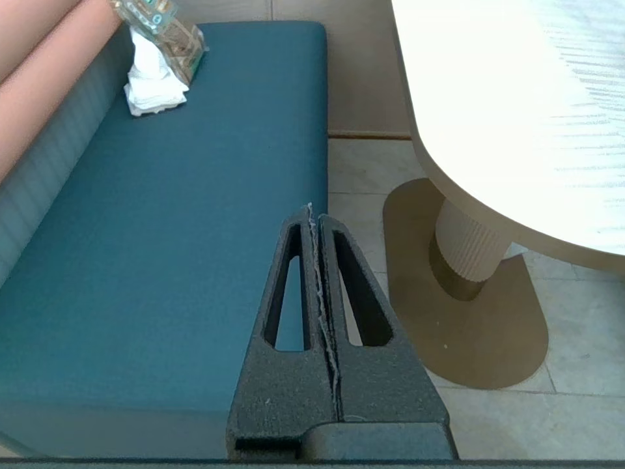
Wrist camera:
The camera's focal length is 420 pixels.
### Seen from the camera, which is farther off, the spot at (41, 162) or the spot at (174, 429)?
That would be the spot at (41, 162).

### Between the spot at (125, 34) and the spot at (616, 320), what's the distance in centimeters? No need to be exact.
Just about 143 cm.

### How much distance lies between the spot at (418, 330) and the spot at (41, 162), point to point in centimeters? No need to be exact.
The distance is about 94 cm.

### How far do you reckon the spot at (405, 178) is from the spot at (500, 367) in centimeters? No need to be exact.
Close to 70 cm.

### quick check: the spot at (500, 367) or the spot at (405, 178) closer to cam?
The spot at (500, 367) is the nearer one.

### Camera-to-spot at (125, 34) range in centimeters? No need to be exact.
I'd estimate 98 cm.

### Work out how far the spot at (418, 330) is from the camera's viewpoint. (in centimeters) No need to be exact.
113 cm or so.

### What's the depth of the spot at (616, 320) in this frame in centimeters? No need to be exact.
About 117 cm from the camera.

